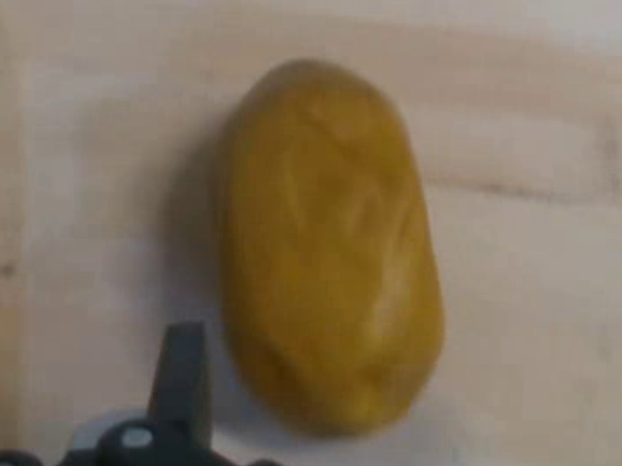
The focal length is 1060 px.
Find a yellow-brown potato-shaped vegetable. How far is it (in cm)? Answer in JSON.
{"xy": [333, 317], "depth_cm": 22.6}
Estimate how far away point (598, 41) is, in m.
0.316
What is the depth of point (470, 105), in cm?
30.6
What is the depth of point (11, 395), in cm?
27.2
